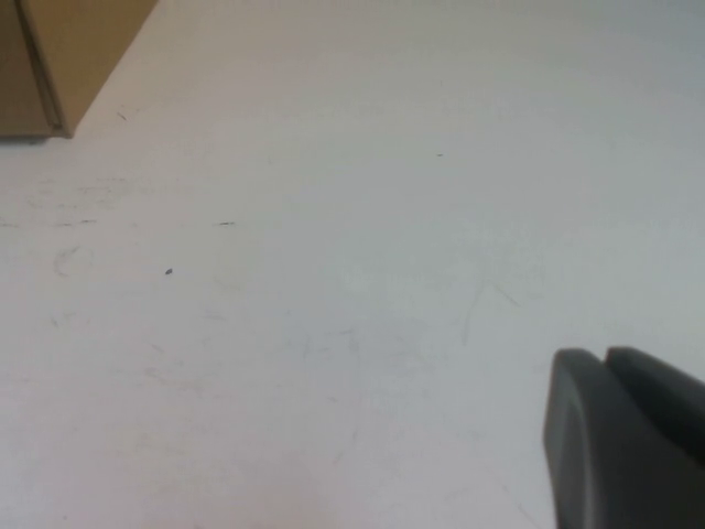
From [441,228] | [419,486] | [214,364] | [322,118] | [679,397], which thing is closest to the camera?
[679,397]

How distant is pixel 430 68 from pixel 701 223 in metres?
0.251

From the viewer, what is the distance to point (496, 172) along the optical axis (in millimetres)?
424

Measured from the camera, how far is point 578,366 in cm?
10.6

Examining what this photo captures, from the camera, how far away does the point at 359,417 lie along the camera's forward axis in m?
0.281

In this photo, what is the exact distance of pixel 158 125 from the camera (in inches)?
18.77

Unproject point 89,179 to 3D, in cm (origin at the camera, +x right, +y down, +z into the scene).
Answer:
(-16.1, -5.9, 42.4)

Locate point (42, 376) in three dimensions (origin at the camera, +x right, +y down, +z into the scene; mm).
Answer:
(-135, 47, 300)

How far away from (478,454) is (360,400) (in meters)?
0.054

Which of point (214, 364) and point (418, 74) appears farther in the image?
point (418, 74)

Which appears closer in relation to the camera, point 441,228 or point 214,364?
point 214,364

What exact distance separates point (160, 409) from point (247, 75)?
33.4cm

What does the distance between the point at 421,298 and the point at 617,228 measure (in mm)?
128

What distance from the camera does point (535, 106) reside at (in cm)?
49.3

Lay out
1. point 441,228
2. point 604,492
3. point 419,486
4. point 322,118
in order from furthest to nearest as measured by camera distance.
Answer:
1. point 322,118
2. point 441,228
3. point 419,486
4. point 604,492

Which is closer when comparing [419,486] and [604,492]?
[604,492]

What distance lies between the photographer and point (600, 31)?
1.969 feet

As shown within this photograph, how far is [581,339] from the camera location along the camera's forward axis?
31.4cm

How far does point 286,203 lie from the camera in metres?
0.402

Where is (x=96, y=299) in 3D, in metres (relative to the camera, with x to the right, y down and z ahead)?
(-0.125, 0.014, 0.339)

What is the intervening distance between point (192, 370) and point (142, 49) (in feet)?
1.253

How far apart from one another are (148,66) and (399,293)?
33.8 centimetres

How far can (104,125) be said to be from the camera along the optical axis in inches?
18.79
